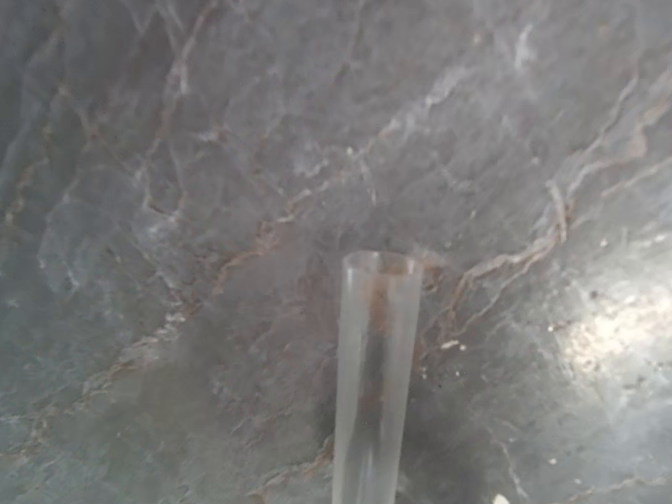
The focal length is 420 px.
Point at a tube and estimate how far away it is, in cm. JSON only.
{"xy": [383, 277], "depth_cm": 9.0}
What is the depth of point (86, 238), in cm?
9.9
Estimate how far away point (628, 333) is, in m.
0.09
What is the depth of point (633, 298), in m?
0.08
